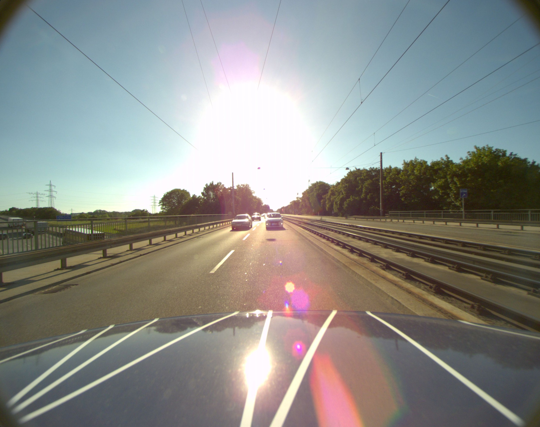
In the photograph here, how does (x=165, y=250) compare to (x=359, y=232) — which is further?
(x=359, y=232)

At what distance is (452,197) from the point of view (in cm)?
2260

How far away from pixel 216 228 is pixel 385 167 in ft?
128

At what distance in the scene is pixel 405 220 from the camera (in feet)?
87.4

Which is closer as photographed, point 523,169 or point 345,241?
point 345,241

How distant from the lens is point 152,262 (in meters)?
6.98

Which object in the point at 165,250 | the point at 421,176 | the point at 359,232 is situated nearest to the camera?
the point at 165,250

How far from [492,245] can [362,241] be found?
531cm

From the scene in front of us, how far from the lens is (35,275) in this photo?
5.38 meters

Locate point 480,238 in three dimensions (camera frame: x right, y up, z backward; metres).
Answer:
(11.19, -1.23, -10.11)

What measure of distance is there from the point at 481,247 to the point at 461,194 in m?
17.5

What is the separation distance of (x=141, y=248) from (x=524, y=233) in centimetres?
2230

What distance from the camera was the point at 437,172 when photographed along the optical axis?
2623 cm

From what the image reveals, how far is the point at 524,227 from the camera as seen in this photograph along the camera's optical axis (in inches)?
475

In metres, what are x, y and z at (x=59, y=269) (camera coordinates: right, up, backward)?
(-6.14, -1.55, -5.49)

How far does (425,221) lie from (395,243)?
21.1 meters

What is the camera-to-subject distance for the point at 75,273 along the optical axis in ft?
18.2

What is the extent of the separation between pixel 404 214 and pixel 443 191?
8626 millimetres

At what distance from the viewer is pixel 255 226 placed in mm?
22785

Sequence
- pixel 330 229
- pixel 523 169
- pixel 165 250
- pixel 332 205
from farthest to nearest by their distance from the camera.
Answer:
pixel 332 205 > pixel 523 169 > pixel 330 229 > pixel 165 250

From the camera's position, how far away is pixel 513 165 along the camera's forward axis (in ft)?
60.5

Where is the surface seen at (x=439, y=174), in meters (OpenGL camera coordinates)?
(21.10, 5.13, -23.82)

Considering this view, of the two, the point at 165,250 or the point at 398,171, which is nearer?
the point at 165,250
